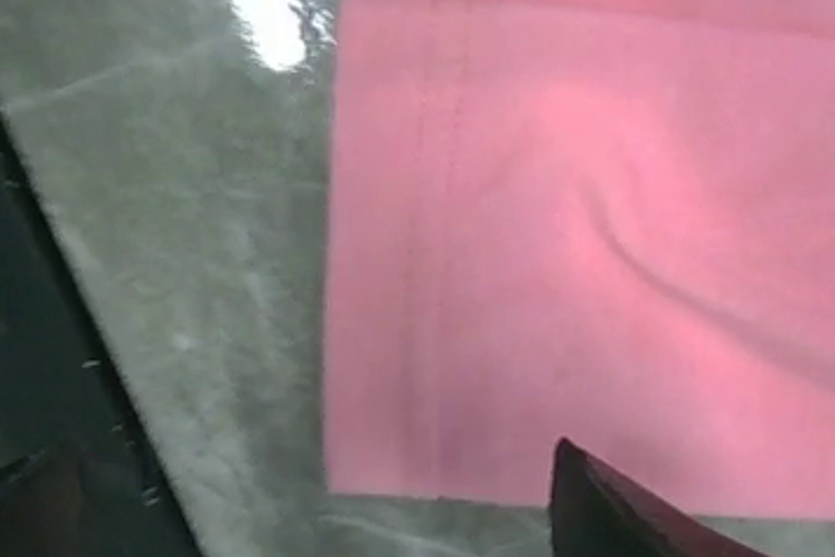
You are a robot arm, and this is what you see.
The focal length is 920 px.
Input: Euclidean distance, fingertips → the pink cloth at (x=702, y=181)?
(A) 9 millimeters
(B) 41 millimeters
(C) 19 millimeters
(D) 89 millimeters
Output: (D)
